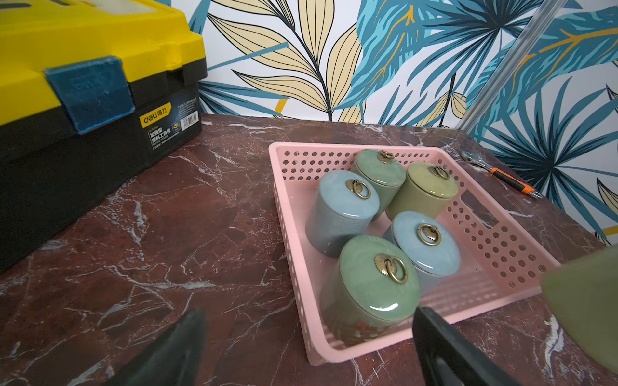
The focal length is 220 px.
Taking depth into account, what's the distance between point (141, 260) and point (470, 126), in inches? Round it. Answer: Straight line: 39 in.
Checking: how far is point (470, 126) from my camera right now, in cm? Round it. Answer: The depth is 78 cm.
